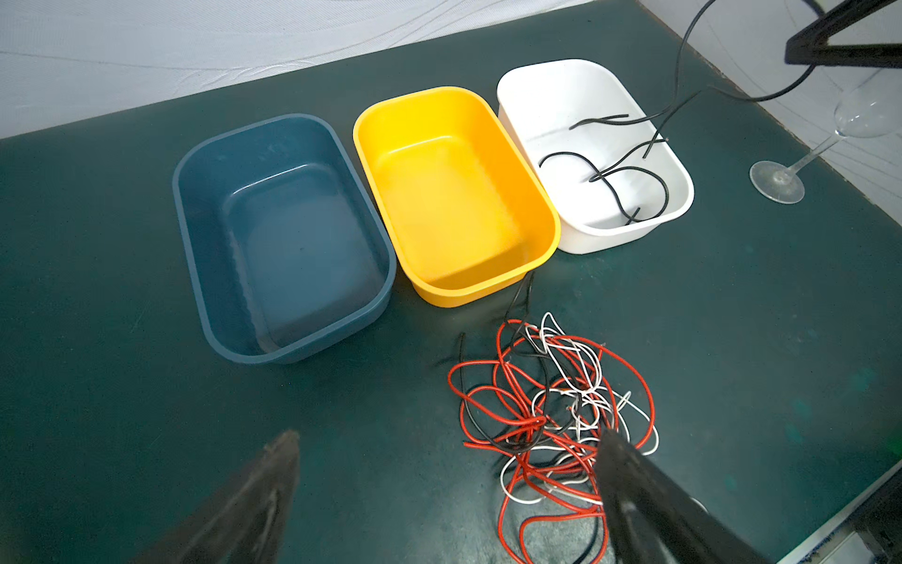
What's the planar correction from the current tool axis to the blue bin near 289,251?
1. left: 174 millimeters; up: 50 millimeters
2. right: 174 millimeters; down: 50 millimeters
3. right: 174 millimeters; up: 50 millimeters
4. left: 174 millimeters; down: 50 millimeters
4. left: 174 millimeters; down: 50 millimeters
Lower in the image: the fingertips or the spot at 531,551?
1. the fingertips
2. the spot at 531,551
2. the spot at 531,551
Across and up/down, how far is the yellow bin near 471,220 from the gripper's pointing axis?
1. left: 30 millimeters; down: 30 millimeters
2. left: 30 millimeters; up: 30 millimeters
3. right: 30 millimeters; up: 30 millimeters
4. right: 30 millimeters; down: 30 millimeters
4. right: 30 millimeters; down: 30 millimeters
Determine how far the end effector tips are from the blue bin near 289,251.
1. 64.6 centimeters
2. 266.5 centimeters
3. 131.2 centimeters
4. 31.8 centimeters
4. 31.8 centimeters
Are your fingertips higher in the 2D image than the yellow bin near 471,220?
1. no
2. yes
1. no
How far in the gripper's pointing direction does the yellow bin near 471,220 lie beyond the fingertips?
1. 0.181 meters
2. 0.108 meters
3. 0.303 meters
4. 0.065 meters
3. 0.303 meters
